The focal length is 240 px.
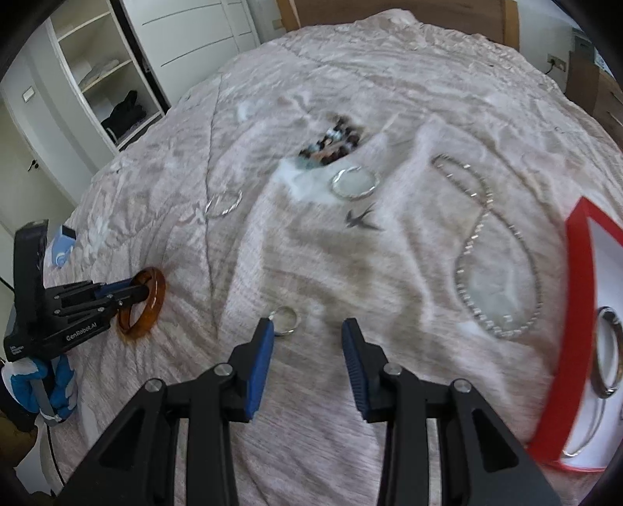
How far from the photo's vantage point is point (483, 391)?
0.286 ft

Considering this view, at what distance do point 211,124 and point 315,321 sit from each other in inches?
15.67

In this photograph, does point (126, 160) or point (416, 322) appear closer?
point (416, 322)

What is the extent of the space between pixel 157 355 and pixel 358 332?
0.156 m

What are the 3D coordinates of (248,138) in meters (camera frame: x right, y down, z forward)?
(-0.075, -0.154, 0.262)

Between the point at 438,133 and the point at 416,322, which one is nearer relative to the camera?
the point at 416,322

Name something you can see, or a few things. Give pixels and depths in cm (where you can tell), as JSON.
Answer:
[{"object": "twisted silver bangle", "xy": [224, 204]}, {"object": "silver hoop", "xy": [356, 183]}, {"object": "small silver ring", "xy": [286, 320]}, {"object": "bird pendant", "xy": [362, 220], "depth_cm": 15.4}, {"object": "dark bead bracelet", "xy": [335, 144]}, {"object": "chain necklace", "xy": [498, 273]}]

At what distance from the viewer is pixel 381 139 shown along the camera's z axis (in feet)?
0.663

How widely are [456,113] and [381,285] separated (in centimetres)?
26.5

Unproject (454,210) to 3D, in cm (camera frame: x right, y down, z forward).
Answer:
(10.4, -3.7, 14.5)

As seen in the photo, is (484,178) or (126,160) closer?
(484,178)

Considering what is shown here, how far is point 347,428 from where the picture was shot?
9.8 centimetres

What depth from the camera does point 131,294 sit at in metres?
0.173

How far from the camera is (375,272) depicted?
0.441 ft

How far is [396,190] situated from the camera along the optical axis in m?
0.160

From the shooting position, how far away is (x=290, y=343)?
0.416 ft

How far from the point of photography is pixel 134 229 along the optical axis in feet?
0.723

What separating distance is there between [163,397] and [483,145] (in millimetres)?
298
